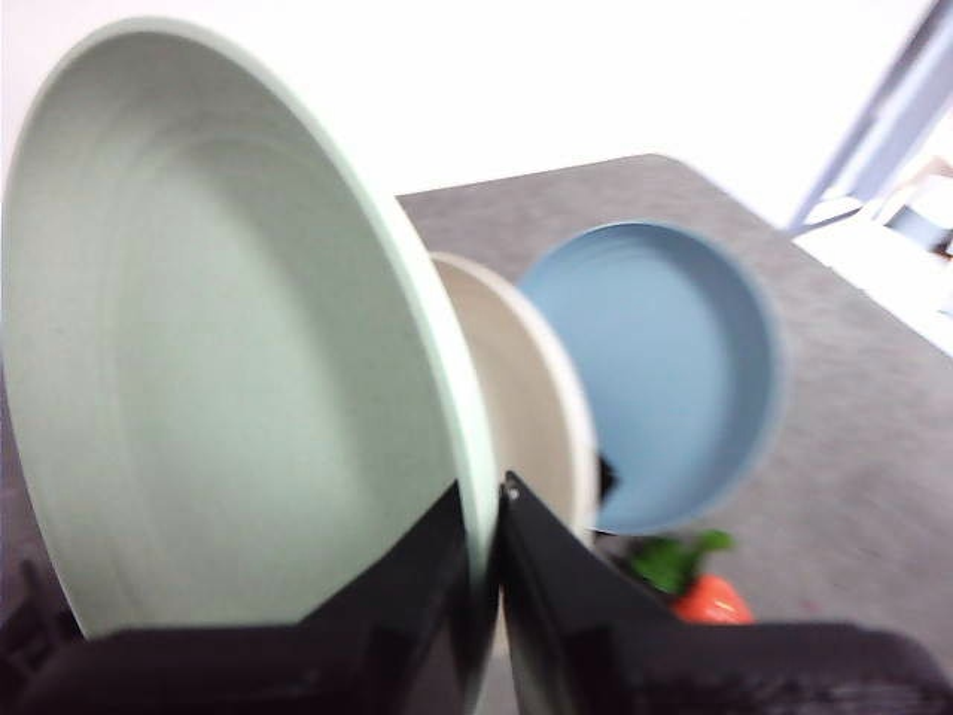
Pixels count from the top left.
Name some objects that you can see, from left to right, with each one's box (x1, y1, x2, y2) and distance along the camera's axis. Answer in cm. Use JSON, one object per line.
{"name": "beige plate", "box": [433, 253, 597, 541], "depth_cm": 29.9}
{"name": "blue plate", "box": [520, 222, 780, 533], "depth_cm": 44.0}
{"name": "red toy vegetable", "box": [672, 573, 753, 624], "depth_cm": 41.9}

